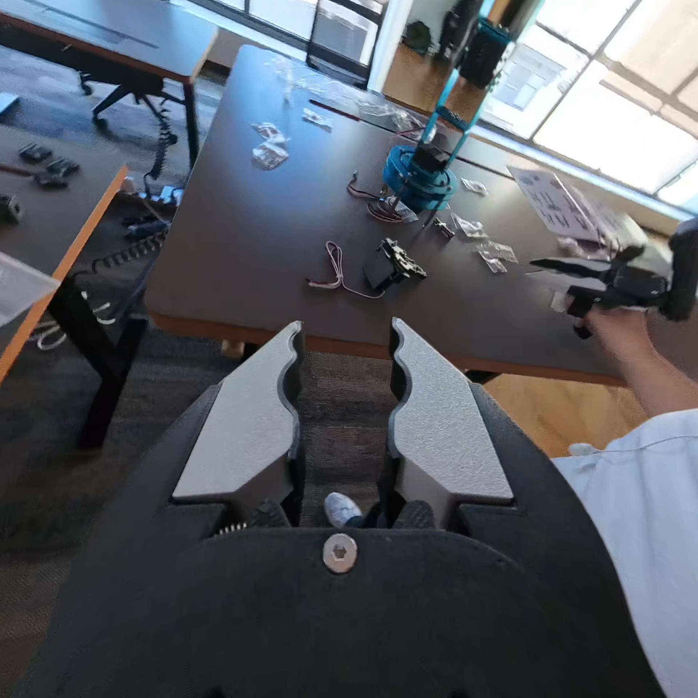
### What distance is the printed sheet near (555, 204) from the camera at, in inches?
30.4

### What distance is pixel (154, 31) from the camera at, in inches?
52.2

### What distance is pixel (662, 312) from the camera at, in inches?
15.4

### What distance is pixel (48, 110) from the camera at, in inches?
70.5

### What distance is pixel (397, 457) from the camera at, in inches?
2.8

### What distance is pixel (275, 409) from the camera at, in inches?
3.3

